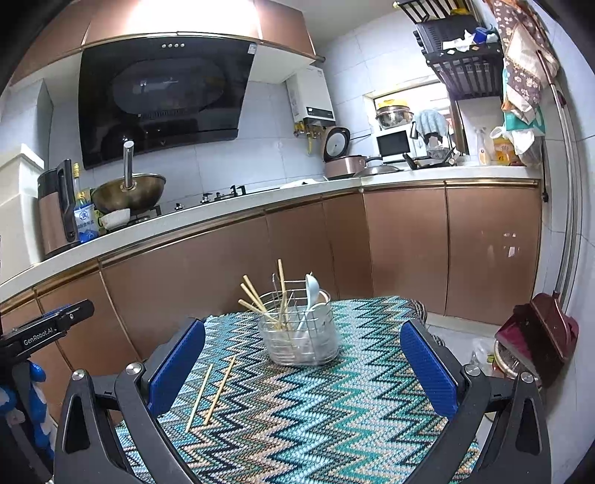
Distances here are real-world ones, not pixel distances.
I want to know how far the spot at <333, 356> is from the spot at <216, 182>.
114 centimetres
Could you check which is nearer to the camera, the spot at <139, 208> or the spot at <216, 182>?
The spot at <139, 208>
How far does the camera sit from the spot at <206, 181>?
116 centimetres
Roughly how far is the spot at <410, 287> from the spot at <139, 208> in the actual scene?
130 centimetres
Give me the depth of the spot at <410, 287>.
111 centimetres
